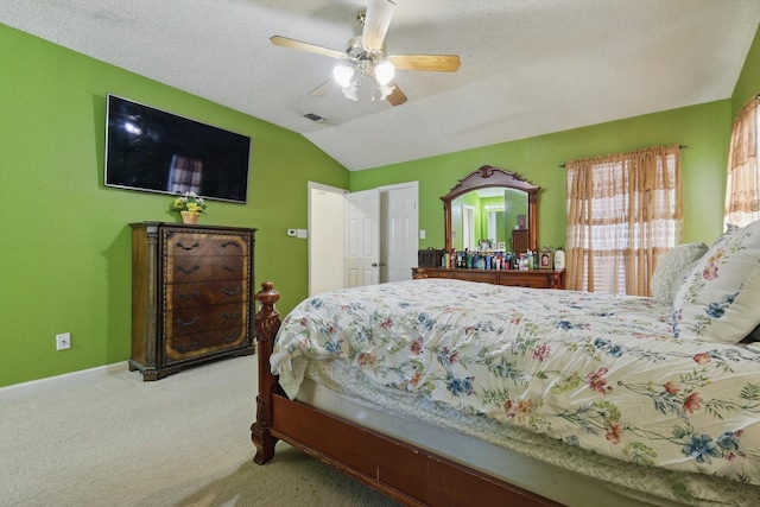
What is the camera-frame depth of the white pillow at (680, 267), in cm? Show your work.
Edge pixels: (699, 241), (659, 301)
Physical span across the view ≈ 36.1 cm
Span in pixels = √((699 − 659)² + (301 − 241)²) = 72 px
Focal length ≈ 330 px
Distance = focal length × physical span / span in pixels = 330 × 36.1 / 72 = 165.5 cm
